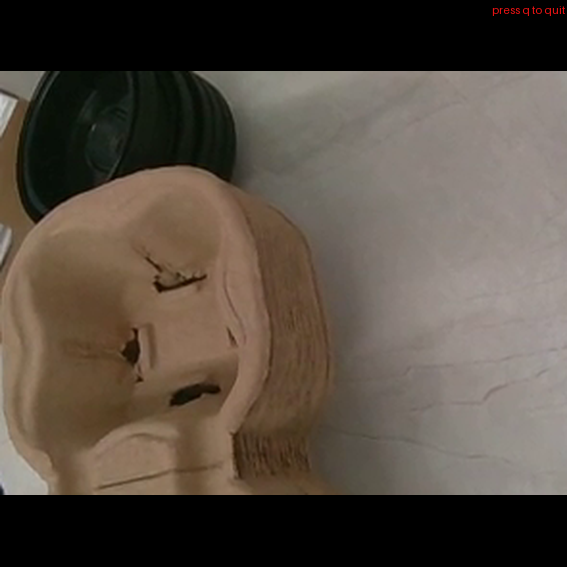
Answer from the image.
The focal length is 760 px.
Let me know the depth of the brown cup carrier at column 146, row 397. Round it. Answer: approx. 30 centimetres
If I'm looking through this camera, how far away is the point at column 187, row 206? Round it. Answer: approx. 27 centimetres
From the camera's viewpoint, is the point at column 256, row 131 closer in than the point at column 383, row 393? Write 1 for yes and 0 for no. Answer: 0
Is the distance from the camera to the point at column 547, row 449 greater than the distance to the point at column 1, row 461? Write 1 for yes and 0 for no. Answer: 0
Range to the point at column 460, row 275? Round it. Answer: approx. 31 centimetres
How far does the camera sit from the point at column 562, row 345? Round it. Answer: approx. 29 centimetres
